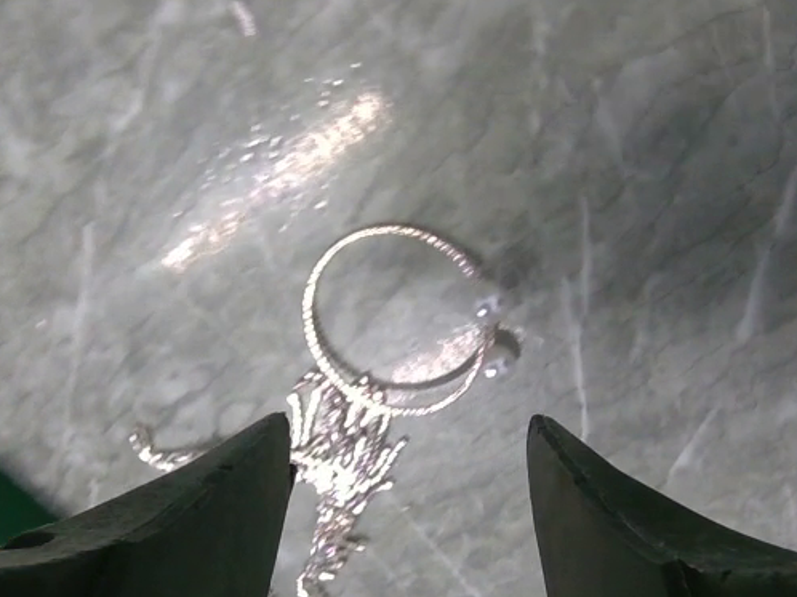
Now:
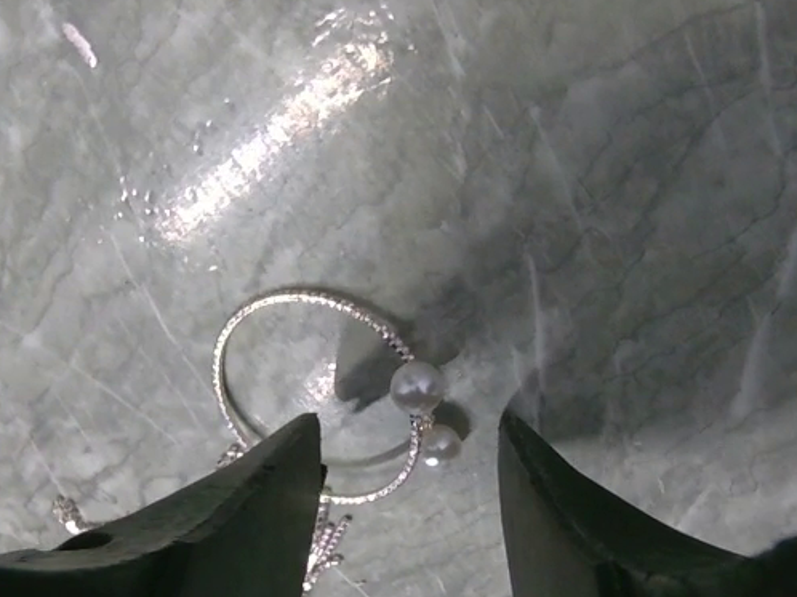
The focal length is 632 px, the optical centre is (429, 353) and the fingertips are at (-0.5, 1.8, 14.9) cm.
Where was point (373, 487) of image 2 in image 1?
[432, 407]
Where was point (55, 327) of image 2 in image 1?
[169, 258]
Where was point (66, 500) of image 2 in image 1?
[143, 427]
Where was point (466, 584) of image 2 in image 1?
[503, 506]
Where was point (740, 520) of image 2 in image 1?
[742, 436]
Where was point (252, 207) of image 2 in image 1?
[362, 153]
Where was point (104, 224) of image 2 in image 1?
[232, 166]
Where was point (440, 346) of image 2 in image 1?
[505, 275]
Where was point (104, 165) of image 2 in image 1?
[242, 115]
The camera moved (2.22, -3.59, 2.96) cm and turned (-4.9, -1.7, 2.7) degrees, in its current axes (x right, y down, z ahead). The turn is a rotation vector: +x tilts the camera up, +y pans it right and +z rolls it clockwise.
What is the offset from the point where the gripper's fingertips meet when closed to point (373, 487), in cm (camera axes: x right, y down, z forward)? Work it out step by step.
Match in image 1: (432, 407)
Lens distortion: small
Corrected for the turn = (432, 407) rotated by (4.9, 1.7, -2.7) degrees = (452, 352)
Disparity in y = 352 - 487 = -135 px
Pixels from centre = 352 - 353 = -1 px
Depth = (focal length * move down - pixels from centre * move ahead) / disparity = (632 * (-3.59) - (-1) * 2.96) / (-135) = (-2268.88 - (-2.96)) / (-135) = -2265.92 / (-135) = 16.8 cm
Right of the camera = (x - centre x) * depth / focal length = (373 - 429) * 16.8 / 632 = -1.5 cm
Down from the camera = (y - centre y) * depth / focal length = (487 - 353) * 16.8 / 632 = 3.6 cm
From the fingertips = (right, down, depth) - fingertips = (-1.5, 3.6, 16.8) - (-0.5, 1.8, 14.9) = (-1.0, 1.8, 1.9) cm
Between the fingers? no
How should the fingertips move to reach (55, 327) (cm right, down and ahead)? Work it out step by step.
Match in image 1: (169, 258)
Lens distortion: small
Corrected for the turn = (169, 258) rotated by (4.9, 1.7, -2.7) degrees = (181, 215)
Disparity in x = 181 - 55 = 126 px
Pixels from centre = 181 - 429 = -248 px
Depth = (focal length * move right - pixels from centre * move ahead) / disparity = (632 * 2.22 - (-248) * 2.96) / 126 = (1403.04 - (-734.08)) / 126 = 2137.12 / 126 = 17.0 cm
Right of the camera = (x - centre x) * depth / focal length = (55 - 429) * 17.0 / 632 = -10.1 cm
Down from the camera = (y - centre y) * depth / focal length = (327 - 353) * 17.0 / 632 = -0.7 cm
From the fingertips = (right, down, depth) - fingertips = (-10.1, -0.7, 17.0) - (-0.5, 1.8, 14.9) = (-9.6, -2.5, 2.1) cm
Between the fingers? no
